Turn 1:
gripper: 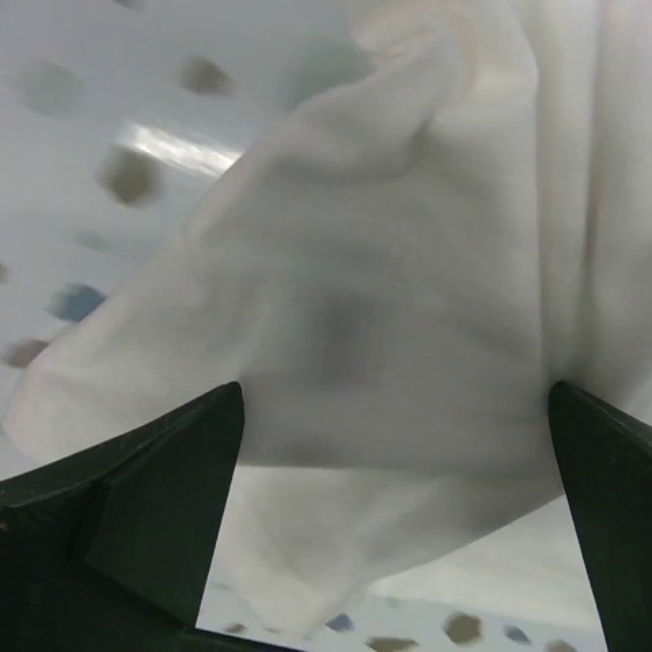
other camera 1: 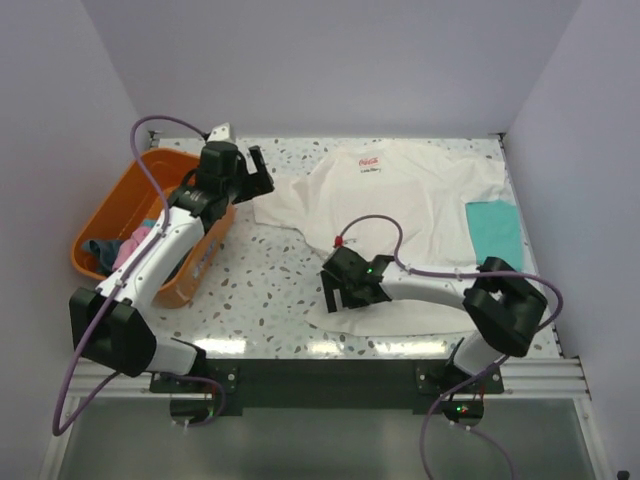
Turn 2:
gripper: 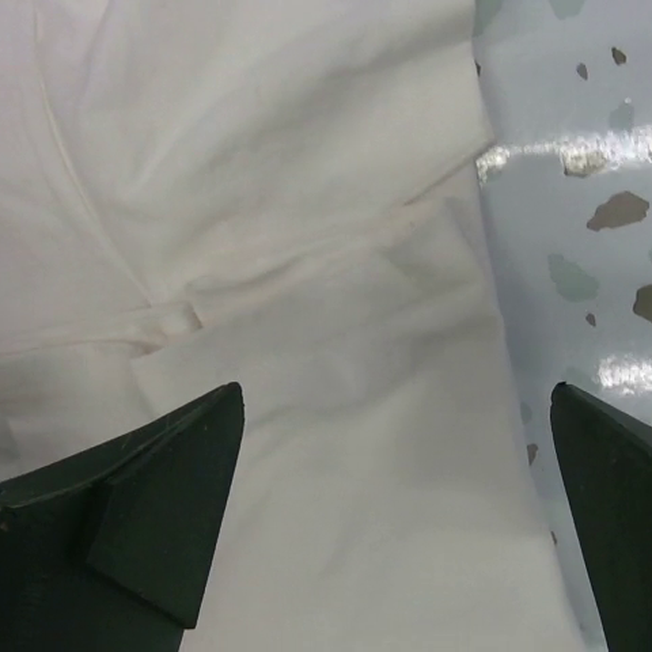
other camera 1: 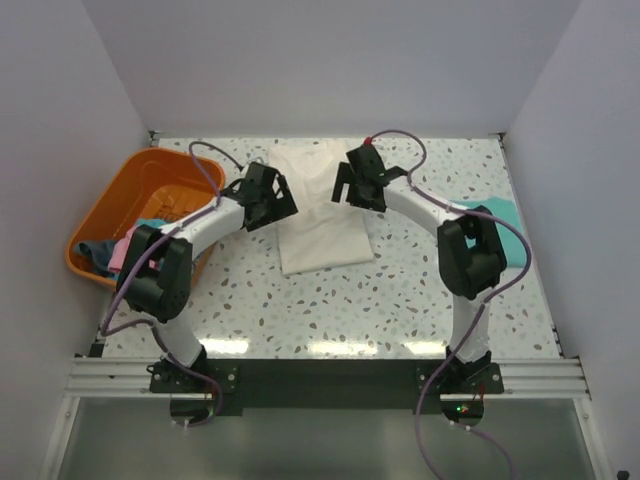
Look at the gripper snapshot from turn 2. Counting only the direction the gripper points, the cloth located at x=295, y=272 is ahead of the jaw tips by 0.077 m.
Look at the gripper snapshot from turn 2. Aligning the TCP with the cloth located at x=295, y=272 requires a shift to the left.
